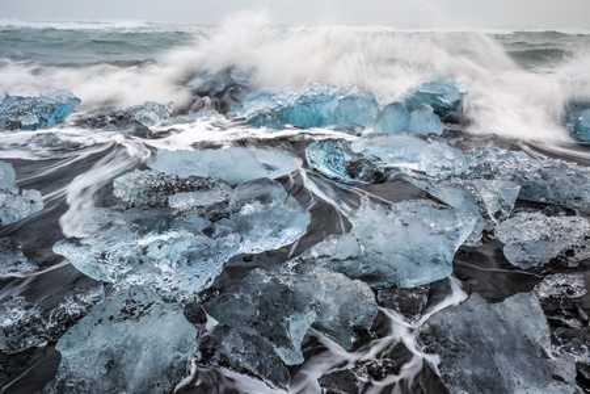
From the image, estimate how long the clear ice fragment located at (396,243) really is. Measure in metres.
approx. 0.59 meters
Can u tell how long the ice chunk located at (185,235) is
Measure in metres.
approx. 0.89 meters
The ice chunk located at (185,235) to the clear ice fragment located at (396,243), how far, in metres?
approx. 0.74 meters
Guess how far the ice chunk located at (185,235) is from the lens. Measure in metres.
approx. 1.46 meters
